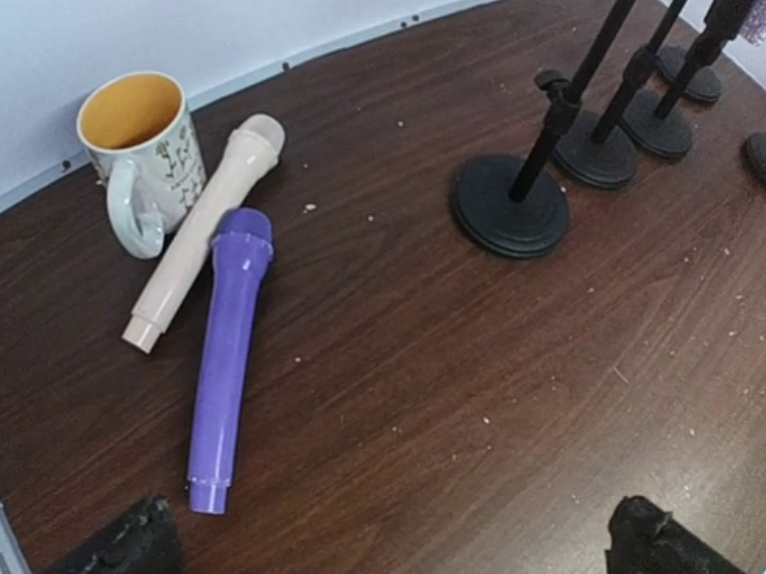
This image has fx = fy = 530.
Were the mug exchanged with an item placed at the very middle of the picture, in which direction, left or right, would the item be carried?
left

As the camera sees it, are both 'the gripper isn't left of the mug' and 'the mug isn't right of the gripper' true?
yes

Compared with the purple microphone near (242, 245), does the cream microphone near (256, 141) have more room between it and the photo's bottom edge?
yes

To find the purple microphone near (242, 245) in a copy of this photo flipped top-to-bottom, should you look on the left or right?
left

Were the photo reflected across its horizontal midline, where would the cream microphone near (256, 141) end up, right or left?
left

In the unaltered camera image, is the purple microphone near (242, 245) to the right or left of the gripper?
left

